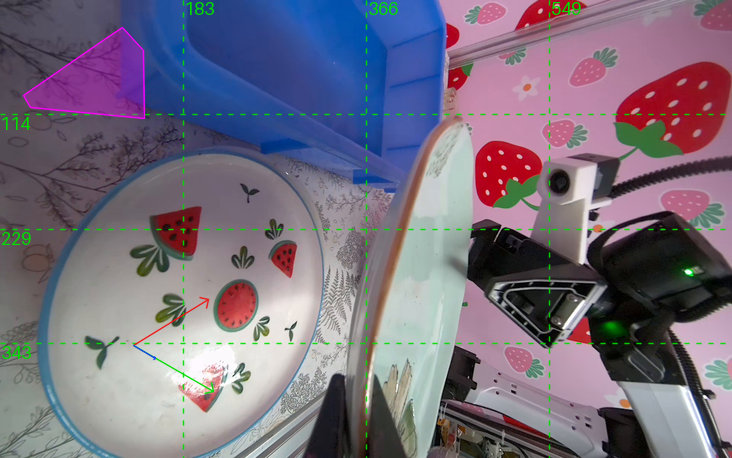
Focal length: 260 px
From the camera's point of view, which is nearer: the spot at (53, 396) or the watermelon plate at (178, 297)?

spot at (53, 396)

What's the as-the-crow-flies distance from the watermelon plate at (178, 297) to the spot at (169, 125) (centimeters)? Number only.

11.4

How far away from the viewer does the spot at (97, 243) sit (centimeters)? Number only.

13.4

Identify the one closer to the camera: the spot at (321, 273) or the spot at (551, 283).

spot at (551, 283)

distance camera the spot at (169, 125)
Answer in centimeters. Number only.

18.3

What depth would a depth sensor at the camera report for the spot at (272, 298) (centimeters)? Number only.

24.4

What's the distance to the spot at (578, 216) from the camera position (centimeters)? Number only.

21.5

